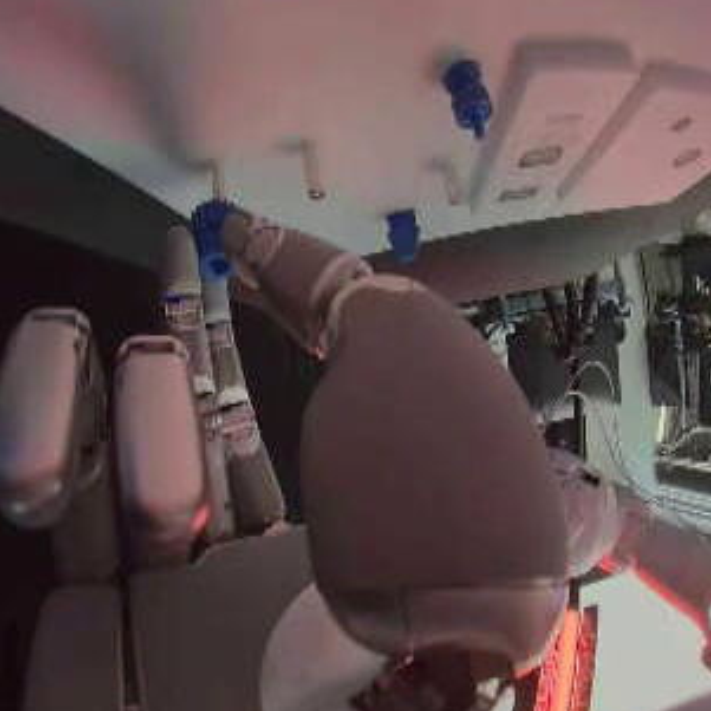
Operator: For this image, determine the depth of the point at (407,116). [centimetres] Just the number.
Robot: 11.7
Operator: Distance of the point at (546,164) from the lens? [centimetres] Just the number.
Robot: 14.8
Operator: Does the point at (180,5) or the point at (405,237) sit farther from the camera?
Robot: point at (405,237)
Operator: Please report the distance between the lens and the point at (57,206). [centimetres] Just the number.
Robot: 10.1
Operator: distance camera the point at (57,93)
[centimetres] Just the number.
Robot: 5.5
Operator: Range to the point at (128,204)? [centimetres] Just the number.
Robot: 12.2
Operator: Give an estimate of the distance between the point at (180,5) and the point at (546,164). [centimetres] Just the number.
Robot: 17.5
